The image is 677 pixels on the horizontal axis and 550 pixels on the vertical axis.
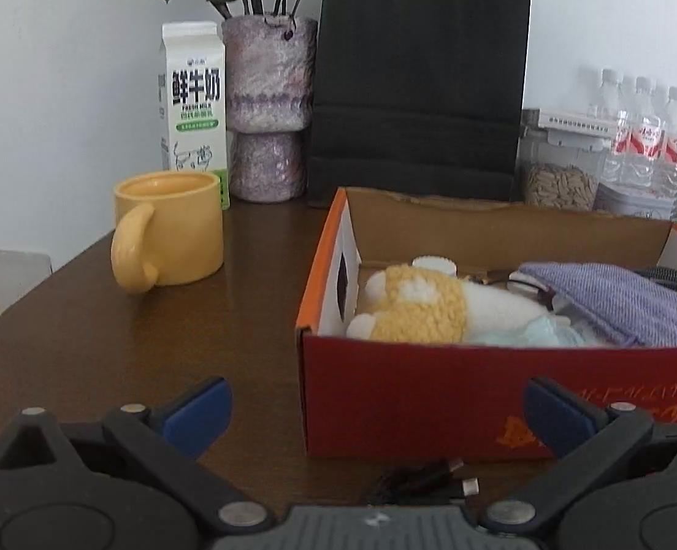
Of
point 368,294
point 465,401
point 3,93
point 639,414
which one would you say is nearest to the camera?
point 639,414

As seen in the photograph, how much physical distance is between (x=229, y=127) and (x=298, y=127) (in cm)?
8.8

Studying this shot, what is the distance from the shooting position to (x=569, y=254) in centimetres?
38.0

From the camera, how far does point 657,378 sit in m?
0.168

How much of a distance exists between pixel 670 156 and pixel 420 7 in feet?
1.428

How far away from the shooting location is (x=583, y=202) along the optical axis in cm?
52.6

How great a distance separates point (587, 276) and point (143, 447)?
0.265 metres

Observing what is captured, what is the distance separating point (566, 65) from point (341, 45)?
33.8 cm

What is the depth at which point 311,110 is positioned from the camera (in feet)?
1.772

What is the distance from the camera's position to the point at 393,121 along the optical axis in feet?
1.730

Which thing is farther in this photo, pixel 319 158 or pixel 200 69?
pixel 319 158

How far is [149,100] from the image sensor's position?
0.653 metres

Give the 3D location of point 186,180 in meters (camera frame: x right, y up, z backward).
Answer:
(-0.144, 0.087, -0.408)

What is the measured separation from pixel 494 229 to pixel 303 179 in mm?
301

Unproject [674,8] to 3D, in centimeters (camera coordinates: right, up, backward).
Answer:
(52.2, 42.6, -48.7)

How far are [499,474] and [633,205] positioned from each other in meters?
0.475

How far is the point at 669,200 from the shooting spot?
1.632 feet

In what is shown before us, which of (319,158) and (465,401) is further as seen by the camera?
(319,158)

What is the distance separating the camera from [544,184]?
20.64 inches

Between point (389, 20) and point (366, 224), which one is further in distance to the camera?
point (389, 20)

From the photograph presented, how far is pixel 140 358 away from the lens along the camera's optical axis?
0.271 meters

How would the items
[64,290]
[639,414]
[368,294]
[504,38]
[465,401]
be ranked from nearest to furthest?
[639,414] → [465,401] → [368,294] → [64,290] → [504,38]

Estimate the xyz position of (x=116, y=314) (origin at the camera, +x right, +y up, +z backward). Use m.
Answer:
(-0.168, -0.030, -0.317)
